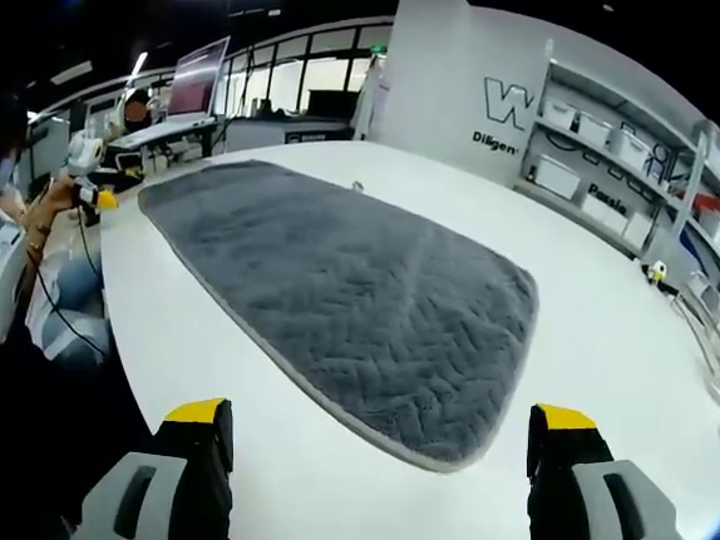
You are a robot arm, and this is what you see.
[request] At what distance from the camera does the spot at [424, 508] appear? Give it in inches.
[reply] 4.0 in or so.
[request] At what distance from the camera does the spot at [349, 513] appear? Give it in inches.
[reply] 3.9 in or so.
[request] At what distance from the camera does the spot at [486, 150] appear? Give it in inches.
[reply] 90.2 in or so.
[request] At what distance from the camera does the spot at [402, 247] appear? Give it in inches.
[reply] 12.8 in or so.
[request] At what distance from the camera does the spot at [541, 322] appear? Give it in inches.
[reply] 9.9 in or so.
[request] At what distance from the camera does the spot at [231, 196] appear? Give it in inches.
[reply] 16.0 in or so.
